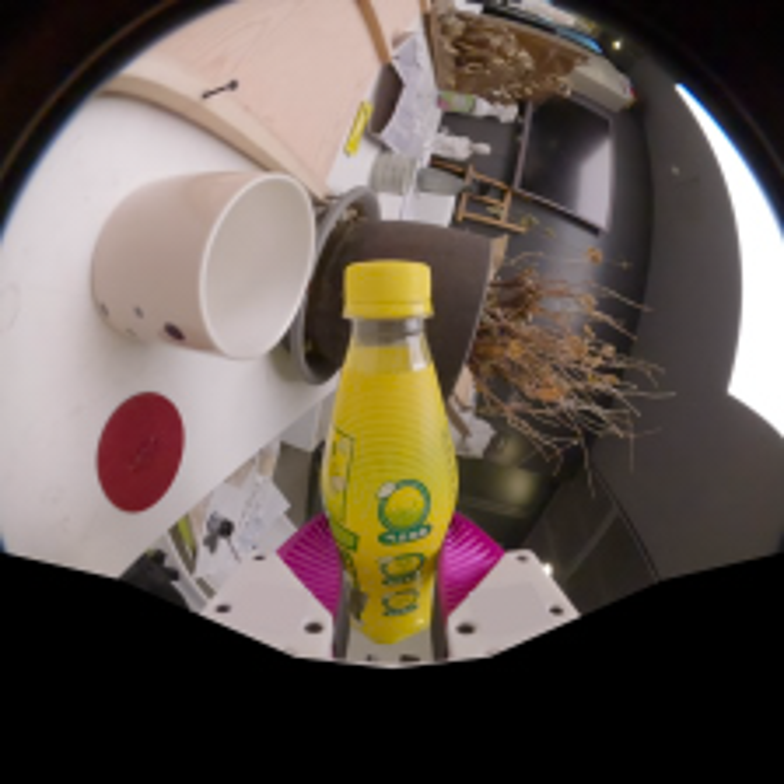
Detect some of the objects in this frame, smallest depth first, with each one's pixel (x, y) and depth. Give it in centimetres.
white ceramic mug: [218, 264]; 15.1 cm
dark gray plant pot: [460, 264]; 28.3 cm
white figurine: [453, 148]; 171.8 cm
small wooden easel: [470, 176]; 194.2 cm

